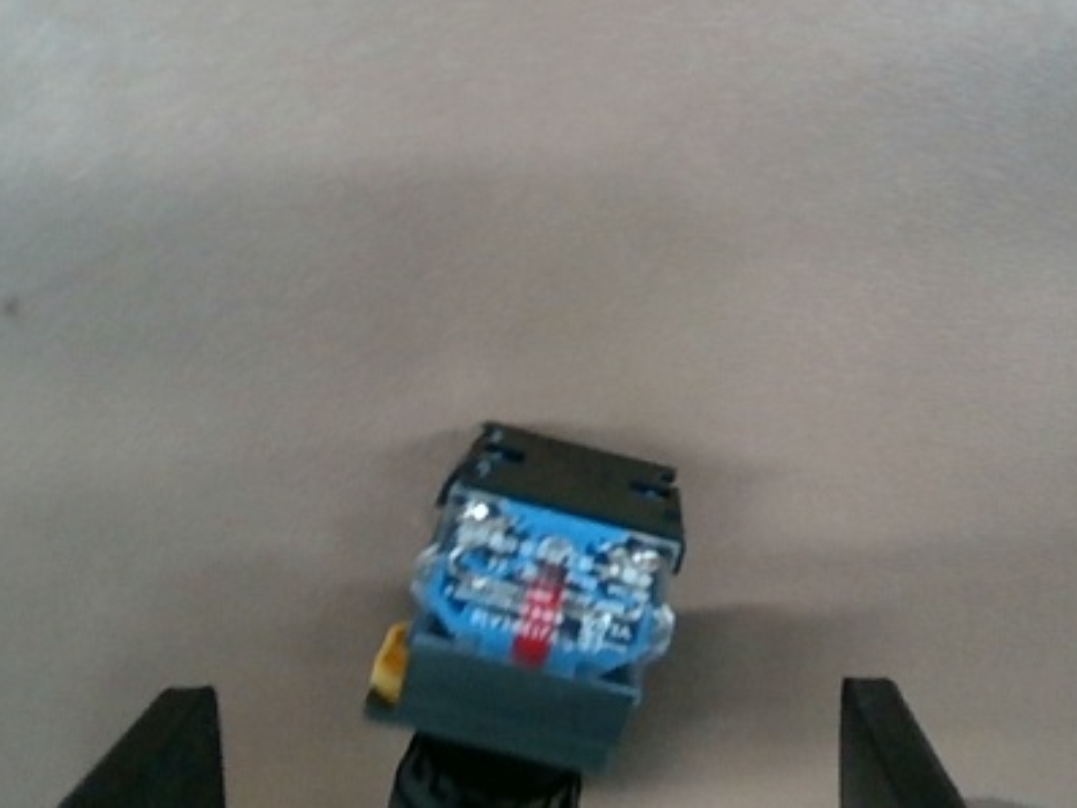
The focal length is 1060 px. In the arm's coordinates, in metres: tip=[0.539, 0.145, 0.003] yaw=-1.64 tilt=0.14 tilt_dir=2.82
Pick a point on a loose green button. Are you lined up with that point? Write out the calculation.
Loose green button: pixel (524, 692)
Where the gripper would land: (536, 707)
Offset right in the picture ~ 0.000 m
Offset up in the picture ~ 0.012 m
Picture right, in the arm's axes = (cos(yaw), sin(yaw)) = (cos(-1.64), sin(-1.64)) = (-0.069, -0.998)
Picture up, in the arm's axes = (-sin(yaw), cos(yaw)) = (0.998, -0.069)
Move = offset right * picture right + offset up * picture up = 0.000 * (-0.069, -0.998) + 0.012 * (0.998, -0.069) = (0.012, -0.001) m
New position = tip + move = (0.539, 0.145) + (0.012, -0.001) = (0.551, 0.144) m
Distance to move = sqrt(0.012**2 + (-0.001)**2) = 0.012 m
Lined up (within 0.02 m)? 0.012 < 0.02, so yes
